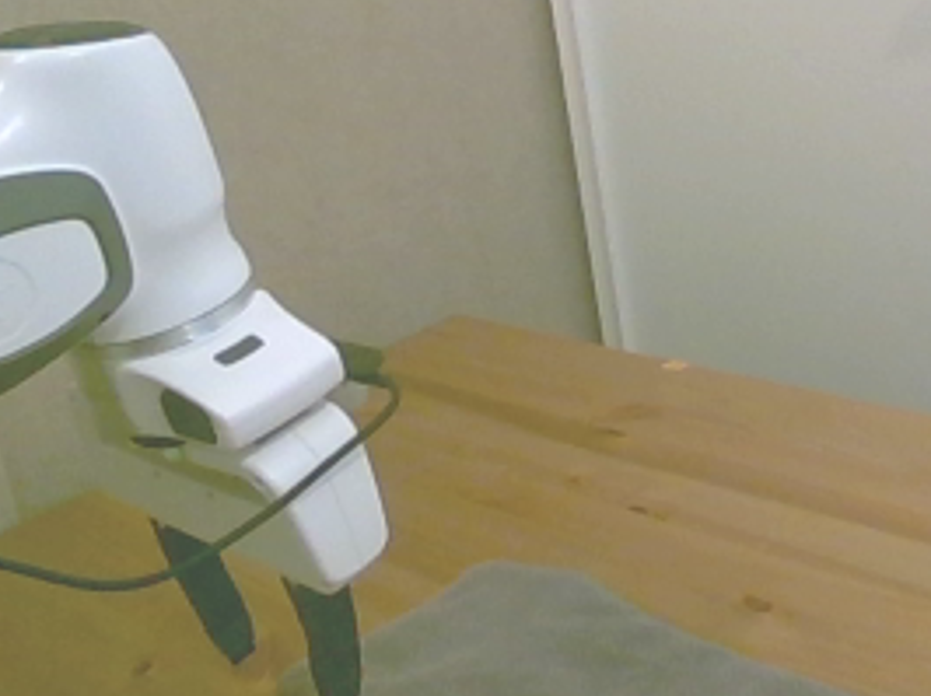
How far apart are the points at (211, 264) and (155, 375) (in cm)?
5.3
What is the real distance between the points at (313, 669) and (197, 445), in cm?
13.7
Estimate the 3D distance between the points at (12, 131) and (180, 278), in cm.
9.5
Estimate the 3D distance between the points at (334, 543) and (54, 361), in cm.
14.0
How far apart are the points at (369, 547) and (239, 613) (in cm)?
16.4
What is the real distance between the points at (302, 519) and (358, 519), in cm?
2.8
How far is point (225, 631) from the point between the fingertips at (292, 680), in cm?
4.6
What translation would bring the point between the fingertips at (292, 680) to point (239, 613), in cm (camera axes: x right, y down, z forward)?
-3.3, -2.8, 2.0
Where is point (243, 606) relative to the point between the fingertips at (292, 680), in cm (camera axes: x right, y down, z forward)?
-3.2, -3.1, 2.1
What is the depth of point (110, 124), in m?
0.565
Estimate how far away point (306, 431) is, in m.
0.595
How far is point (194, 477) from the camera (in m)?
0.642
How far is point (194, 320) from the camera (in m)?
0.602
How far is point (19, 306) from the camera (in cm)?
52.4
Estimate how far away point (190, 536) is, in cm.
70.0
